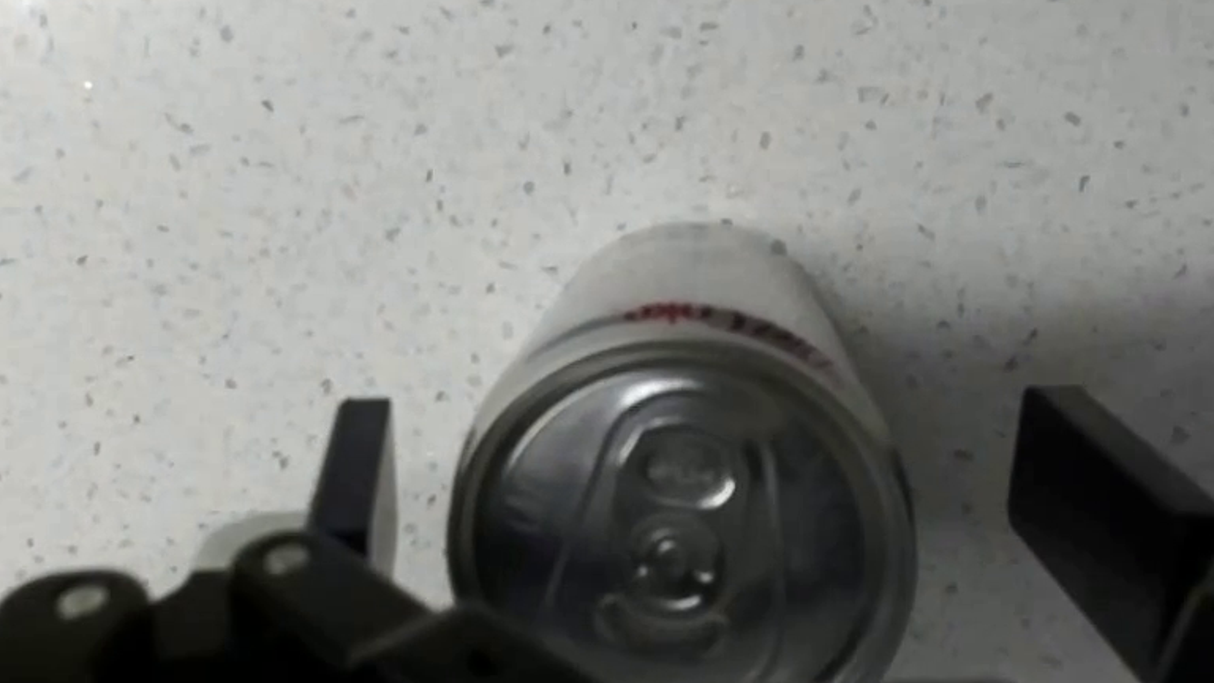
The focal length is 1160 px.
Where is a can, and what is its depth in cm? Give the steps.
Location: (677, 505)
Endpoints: (456, 480), (891, 442)
Span in pixels = sqrt((891 - 456)^2 + (480 - 442)^2) = 437 px
Physical span: about 5.5 cm
Distance = focal length * physical span / span in pixels = 1160 * 5.5 / 437 = 14.6 cm
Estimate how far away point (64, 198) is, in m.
0.255
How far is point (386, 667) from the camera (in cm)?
9.2
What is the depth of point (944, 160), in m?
0.221
